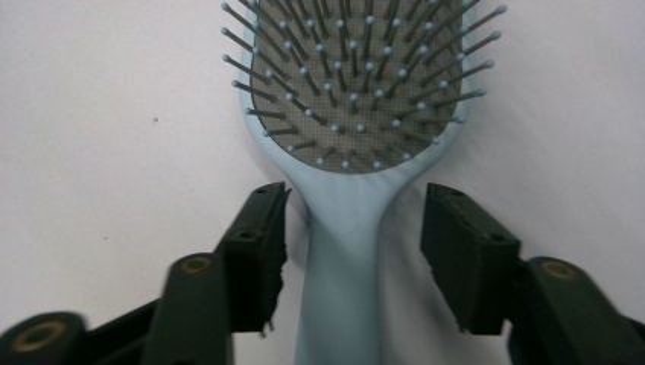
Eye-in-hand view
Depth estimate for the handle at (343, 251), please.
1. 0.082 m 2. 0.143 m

1.

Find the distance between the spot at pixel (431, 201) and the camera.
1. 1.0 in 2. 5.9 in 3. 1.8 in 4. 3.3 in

4.

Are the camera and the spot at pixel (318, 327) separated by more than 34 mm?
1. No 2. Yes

2.

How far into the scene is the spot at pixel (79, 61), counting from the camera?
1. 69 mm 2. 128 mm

2.

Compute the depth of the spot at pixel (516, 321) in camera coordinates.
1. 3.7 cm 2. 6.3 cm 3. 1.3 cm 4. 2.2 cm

2.

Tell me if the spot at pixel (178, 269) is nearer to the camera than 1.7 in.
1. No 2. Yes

1.

